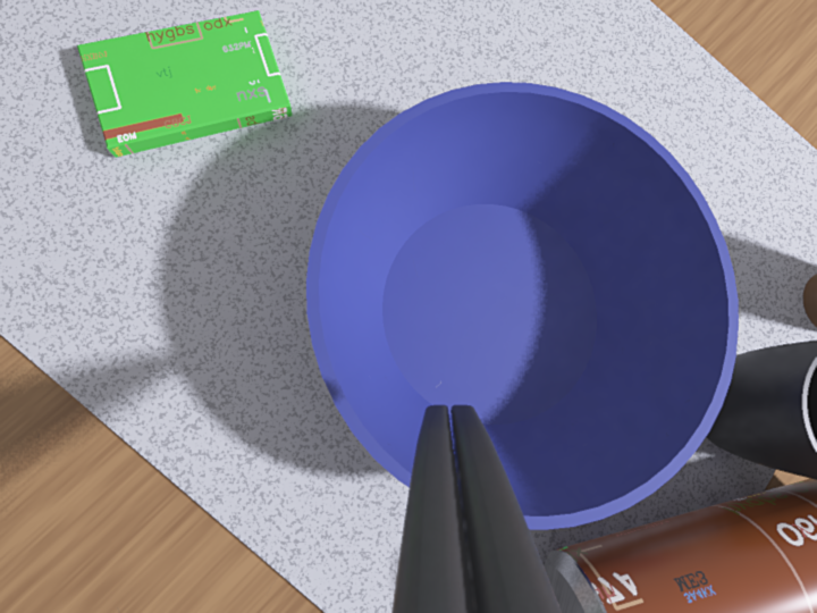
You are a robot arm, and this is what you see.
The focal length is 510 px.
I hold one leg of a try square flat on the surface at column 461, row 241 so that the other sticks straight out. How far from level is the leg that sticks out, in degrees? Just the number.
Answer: 90
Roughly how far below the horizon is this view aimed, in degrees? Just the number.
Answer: 77
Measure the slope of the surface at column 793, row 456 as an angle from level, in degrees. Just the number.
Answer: 89
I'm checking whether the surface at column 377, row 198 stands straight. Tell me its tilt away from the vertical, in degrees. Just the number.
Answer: 29
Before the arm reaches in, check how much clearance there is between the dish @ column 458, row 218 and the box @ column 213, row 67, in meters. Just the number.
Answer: 0.053
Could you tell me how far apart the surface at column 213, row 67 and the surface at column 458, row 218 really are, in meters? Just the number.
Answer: 0.115
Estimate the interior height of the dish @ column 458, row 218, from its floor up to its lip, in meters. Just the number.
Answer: 0.046
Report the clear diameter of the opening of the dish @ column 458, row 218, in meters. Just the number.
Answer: 0.142
